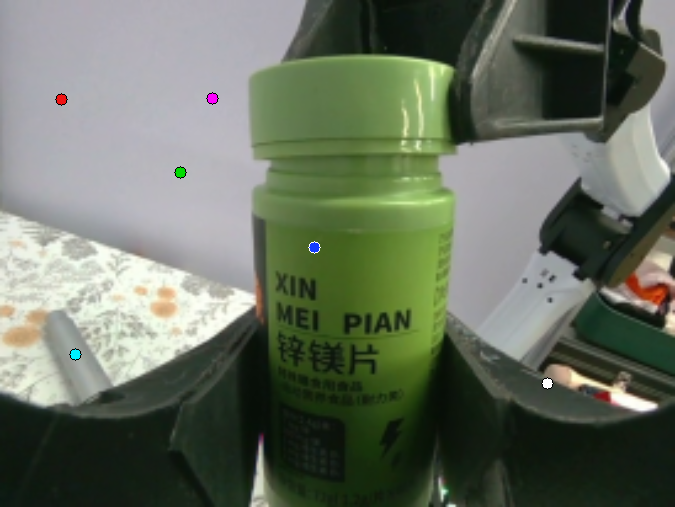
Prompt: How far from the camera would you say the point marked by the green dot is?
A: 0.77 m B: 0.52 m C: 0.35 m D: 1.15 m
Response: A

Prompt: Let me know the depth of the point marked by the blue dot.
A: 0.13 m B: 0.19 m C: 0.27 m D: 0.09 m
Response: D

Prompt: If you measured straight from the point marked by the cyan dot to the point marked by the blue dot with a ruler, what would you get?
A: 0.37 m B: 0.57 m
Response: B

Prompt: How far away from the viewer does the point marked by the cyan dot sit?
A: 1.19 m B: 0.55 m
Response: B

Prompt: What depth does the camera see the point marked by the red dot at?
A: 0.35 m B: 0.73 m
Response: B

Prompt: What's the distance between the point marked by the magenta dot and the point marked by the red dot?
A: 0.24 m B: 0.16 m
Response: A

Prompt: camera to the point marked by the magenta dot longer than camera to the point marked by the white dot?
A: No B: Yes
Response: B

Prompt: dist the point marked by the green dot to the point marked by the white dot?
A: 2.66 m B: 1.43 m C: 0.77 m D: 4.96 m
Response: C

